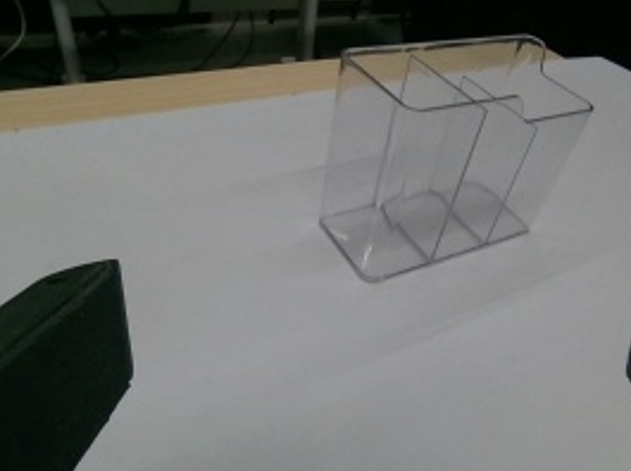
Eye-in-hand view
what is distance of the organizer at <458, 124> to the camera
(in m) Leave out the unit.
0.227

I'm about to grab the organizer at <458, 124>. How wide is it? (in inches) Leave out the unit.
5.2

